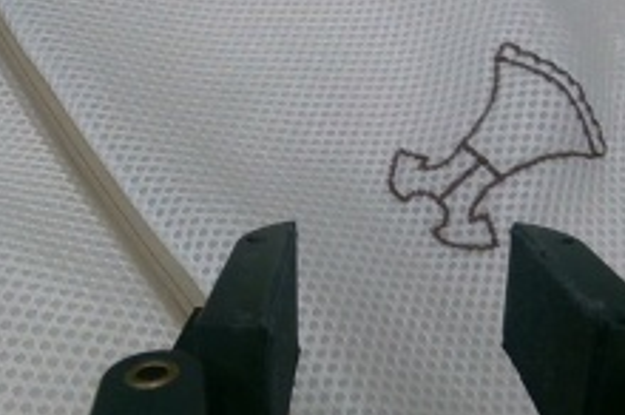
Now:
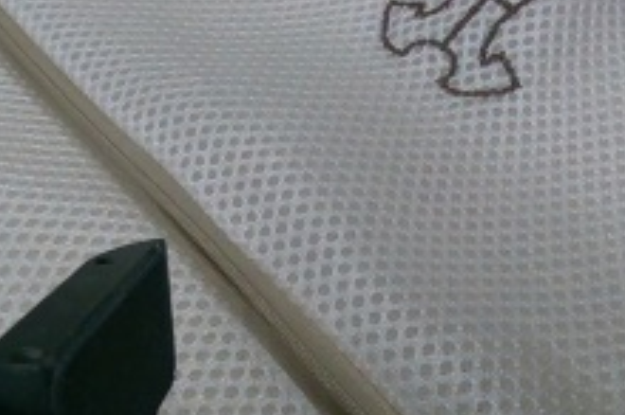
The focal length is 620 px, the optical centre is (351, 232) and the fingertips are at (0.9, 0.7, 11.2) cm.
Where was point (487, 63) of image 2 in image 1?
[473, 221]
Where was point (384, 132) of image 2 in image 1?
[382, 272]
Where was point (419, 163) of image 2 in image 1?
[408, 304]
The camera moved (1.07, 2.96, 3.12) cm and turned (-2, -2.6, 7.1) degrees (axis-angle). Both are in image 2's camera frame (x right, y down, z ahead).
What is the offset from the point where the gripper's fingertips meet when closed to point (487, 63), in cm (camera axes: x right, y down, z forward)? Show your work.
Same point in image 1: (473, 221)
Lens distortion: small
With the camera's turn undone = (473, 221) rotated by (2, 2.6, -7.1) degrees = (499, 182)
Disparity in y = 182 - 63 = 119 px
Pixels from centre = 182 - 232 = -50 px
Depth = (focal length · move down - pixels from centre · move ahead) / disparity = (620 · 2.96 - (-50) · 3.12) / 119 = (1835.2 - (-156)) / 119 = 1991.2 / 119 = 16.7 cm
Right of the camera = (x - centre x) · depth / focal length = (487 - 351) · 16.7 / 620 = 3.7 cm
Down from the camera = (y - centre y) · depth / focal length = (63 - 232) · 16.7 / 620 = -4.6 cm
From the fingertips = (right, down, depth) - fingertips = (3.7, -4.6, 16.7) - (0.9, 0.7, 11.2) = (2.8, -5.3, 5.5) cm
Between the fingers? no
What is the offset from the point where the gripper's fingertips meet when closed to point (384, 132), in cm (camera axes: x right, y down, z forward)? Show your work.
Same point in image 1: (382, 272)
Lens distortion: small
With the camera's turn undone = (382, 272) rotated by (2, 2.6, -7.1) degrees = (414, 245)
Disparity in y = 245 - 132 = 113 px
Pixels from centre = 245 - 232 = 13 px
Depth = (focal length · move down - pixels from centre · move ahead) / disparity = (620 · 2.96 - 13 · 3.12) / 113 = (1835.2 - 40.56) / 113 = 1794.64 / 113 = 15.9 cm
Right of the camera = (x - centre x) · depth / focal length = (384 - 351) · 15.9 / 620 = 0.8 cm
Down from the camera = (y - centre y) · depth / focal length = (132 - 232) · 15.9 / 620 = -2.6 cm
From the fingertips = (right, down, depth) - fingertips = (0.8, -2.6, 15.9) - (0.9, 0.7, 11.2) = (-0.1, -3.3, 4.7) cm
Between the fingers? no
